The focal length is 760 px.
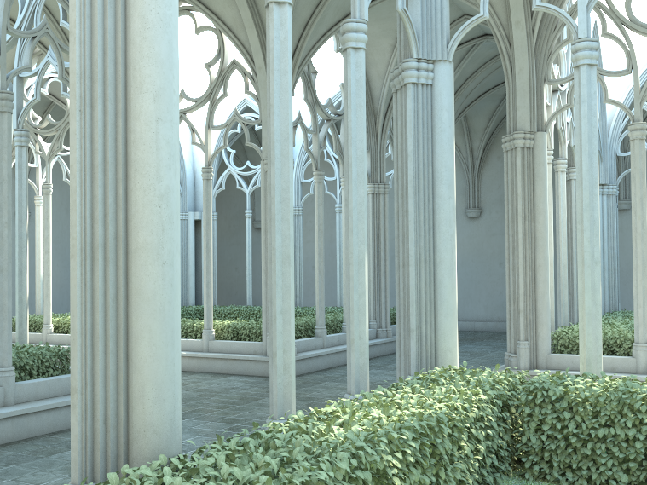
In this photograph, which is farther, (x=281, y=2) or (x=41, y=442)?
(x=41, y=442)

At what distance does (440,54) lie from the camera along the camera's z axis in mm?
7950

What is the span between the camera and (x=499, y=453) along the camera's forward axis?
6.86 metres

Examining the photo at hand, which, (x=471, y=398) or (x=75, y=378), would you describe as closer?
(x=75, y=378)

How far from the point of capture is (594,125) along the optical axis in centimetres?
735

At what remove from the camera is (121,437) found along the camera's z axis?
3775 mm

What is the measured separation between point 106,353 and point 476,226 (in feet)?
74.3

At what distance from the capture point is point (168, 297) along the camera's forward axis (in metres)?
3.84

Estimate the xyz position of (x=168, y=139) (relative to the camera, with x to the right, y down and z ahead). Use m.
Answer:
(-0.80, -0.53, 3.88)

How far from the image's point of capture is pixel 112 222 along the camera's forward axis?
3810 millimetres

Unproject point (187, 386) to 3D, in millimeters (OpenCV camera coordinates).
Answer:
(-2294, 2438, 12651)

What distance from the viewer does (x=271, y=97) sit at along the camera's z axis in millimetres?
5490

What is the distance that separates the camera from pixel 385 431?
4540 millimetres

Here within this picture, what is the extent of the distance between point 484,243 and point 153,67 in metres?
22.4

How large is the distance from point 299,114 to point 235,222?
15.1 meters

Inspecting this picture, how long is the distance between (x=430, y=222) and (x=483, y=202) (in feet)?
59.2

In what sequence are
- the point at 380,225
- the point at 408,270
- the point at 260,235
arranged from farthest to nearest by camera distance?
1. the point at 260,235
2. the point at 380,225
3. the point at 408,270

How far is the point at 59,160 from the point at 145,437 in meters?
18.2

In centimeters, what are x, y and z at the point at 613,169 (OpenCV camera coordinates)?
(735, -185, 1959)

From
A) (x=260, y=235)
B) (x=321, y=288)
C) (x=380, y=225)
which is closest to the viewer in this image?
(x=321, y=288)

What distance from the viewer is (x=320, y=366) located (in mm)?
14856

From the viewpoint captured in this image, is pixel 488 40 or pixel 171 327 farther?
pixel 488 40

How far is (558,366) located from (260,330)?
5783 mm
